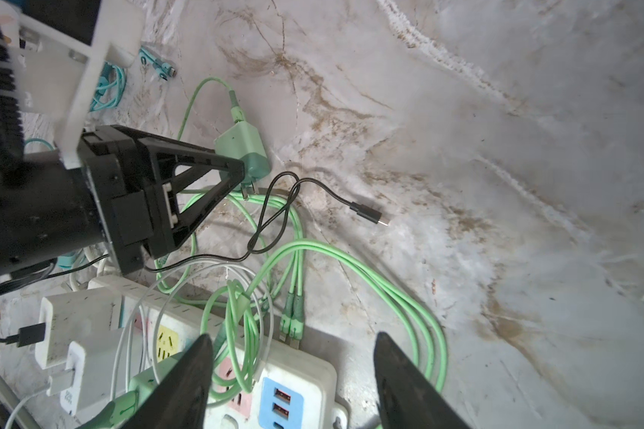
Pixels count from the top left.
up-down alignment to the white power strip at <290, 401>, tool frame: down 11 cm
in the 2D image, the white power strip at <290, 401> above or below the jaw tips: below
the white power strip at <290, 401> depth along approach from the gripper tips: 4 cm
